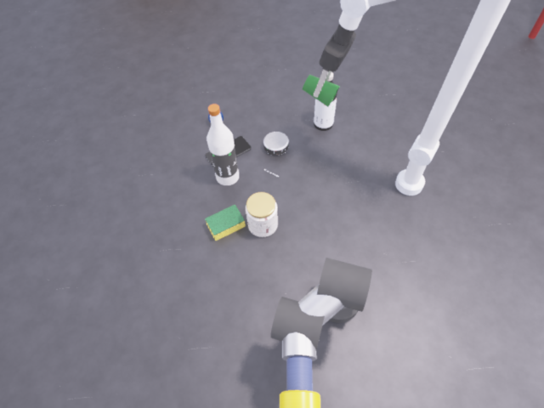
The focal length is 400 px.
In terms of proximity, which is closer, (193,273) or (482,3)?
(482,3)

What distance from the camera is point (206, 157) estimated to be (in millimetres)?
1374

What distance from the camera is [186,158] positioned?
1.385 metres

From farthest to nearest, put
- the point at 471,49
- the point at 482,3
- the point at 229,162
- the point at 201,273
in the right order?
the point at 229,162, the point at 201,273, the point at 471,49, the point at 482,3

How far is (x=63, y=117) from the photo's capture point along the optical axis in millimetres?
1517

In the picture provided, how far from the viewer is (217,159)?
1.209m

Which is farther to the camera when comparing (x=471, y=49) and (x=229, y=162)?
(x=229, y=162)

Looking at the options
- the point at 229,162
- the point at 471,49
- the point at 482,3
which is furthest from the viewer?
the point at 229,162

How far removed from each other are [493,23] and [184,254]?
931 mm

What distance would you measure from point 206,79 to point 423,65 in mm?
861

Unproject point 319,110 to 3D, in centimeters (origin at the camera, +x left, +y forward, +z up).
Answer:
(-15.8, 136.5, 31.3)

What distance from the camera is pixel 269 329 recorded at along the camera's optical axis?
105.3 cm

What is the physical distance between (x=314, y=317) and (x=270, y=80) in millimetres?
1061

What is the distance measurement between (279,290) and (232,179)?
1.296 feet

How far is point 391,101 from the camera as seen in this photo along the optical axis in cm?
150.3

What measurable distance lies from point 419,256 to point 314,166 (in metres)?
0.435

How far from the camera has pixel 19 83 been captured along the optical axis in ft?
5.370

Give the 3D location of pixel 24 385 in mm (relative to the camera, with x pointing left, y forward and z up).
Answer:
(617, 994, -452)

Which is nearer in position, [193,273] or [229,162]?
[193,273]

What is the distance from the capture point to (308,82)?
3.827ft

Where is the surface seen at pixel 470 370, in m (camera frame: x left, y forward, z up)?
(-0.477, 0.985, -0.400)

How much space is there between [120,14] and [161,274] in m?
1.381

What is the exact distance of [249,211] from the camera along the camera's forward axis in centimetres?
111.9
